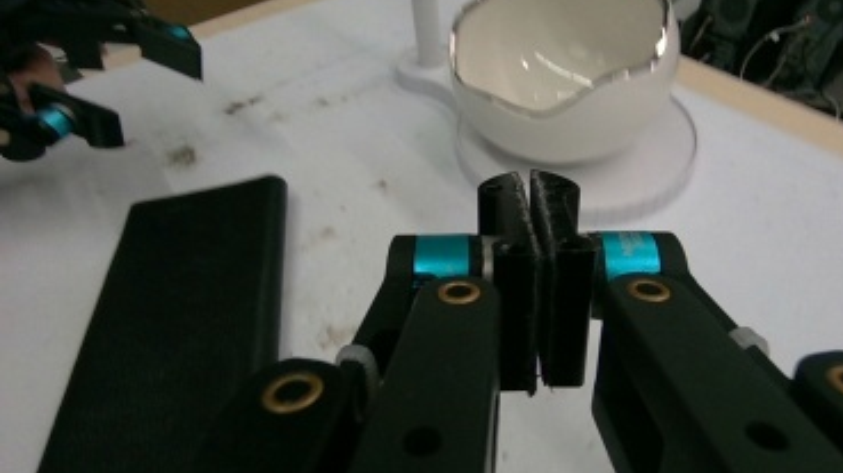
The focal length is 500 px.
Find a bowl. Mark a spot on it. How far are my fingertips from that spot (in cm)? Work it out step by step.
Where the fingertips would meet: at (522, 279), depth ≈ 11.2 cm
Bowl: at (567, 35), depth ≈ 33.9 cm
Ahead = object depth - fingertip depth = 33.9 - 11.2 = 22.7 cm
Right of the fingertips ≈ 4.9 cm
Down from the fingertips ≈ -15.1 cm
Total distance = √(ahead² + right² + down²) = √(22.7² + 4.9² + (-15.1)²) = 27.7 cm
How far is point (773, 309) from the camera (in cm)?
25.6
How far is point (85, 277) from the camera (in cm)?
29.0
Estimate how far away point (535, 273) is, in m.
0.089
